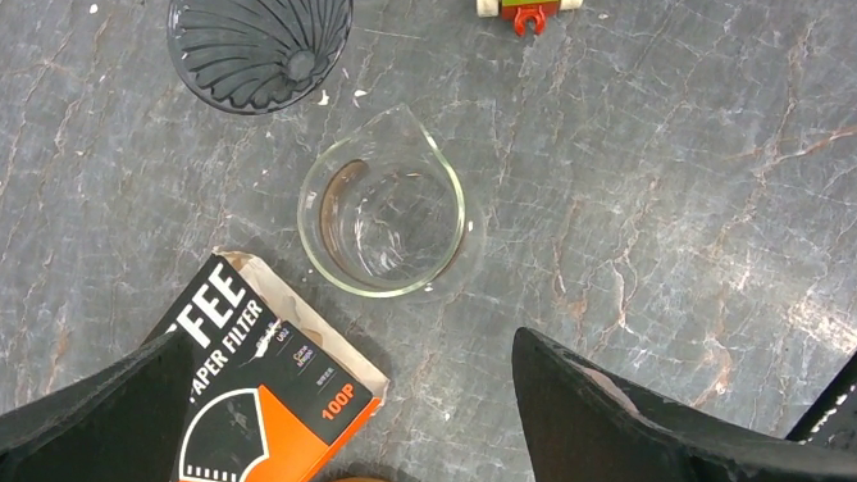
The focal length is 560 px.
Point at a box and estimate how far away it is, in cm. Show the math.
Location: (290, 391)
Opposite edges: (162, 320), (317, 469)
Span in pixels = sqrt((317 - 162)^2 + (469 - 320)^2) = 215 px
True span ≈ 13.3 cm
Distance from the camera = focal length * true span / span in pixels = 560 * 13.3 / 215 = 34.6 cm
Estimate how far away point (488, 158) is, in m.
0.355
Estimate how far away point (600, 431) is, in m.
0.095
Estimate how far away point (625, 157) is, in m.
0.337
